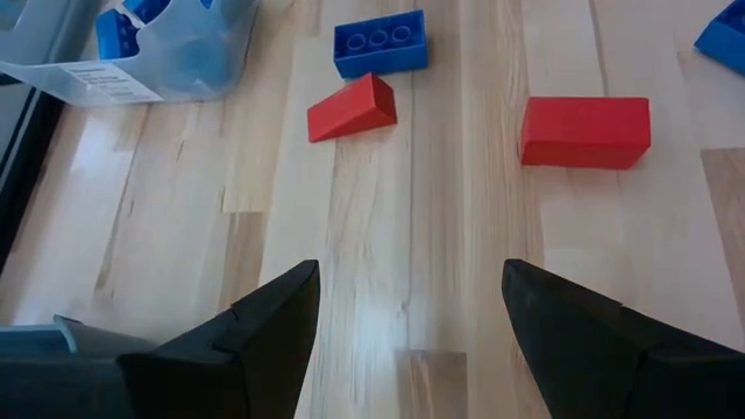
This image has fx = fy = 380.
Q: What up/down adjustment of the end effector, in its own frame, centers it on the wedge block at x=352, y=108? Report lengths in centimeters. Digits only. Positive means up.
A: 3.5
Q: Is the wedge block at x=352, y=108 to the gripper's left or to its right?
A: left
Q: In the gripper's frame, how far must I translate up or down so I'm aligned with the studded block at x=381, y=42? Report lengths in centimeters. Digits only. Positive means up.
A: 7.8
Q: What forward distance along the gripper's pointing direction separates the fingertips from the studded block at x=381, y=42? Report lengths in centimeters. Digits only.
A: 18.6
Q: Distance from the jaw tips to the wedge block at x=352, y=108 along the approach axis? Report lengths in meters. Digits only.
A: 0.164
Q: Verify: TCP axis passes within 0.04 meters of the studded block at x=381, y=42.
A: No
